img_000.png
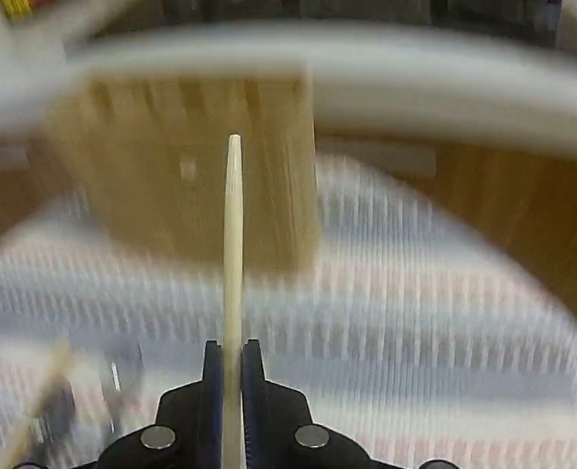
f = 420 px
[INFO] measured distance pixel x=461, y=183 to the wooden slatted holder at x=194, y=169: 0.30 m
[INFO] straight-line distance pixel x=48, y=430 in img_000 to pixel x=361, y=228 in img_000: 0.30 m
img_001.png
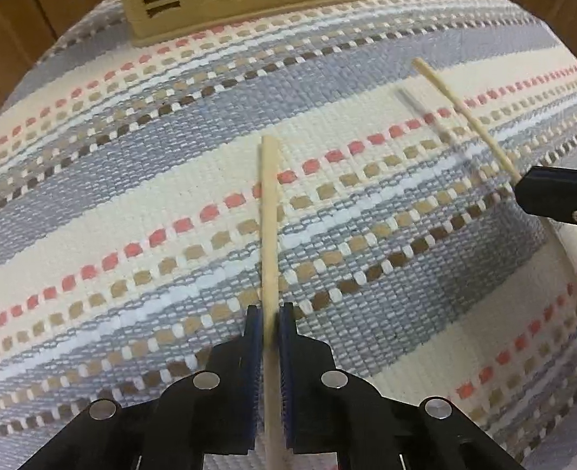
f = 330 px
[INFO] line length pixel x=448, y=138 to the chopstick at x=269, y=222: 0.11 m
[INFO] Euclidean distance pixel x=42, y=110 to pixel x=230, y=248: 0.17 m
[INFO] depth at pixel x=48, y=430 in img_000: 0.25 m
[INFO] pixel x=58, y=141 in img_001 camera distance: 0.16 m
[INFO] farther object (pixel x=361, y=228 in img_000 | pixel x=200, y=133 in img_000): pixel x=361, y=228 in img_000
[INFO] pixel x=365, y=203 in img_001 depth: 0.15 m
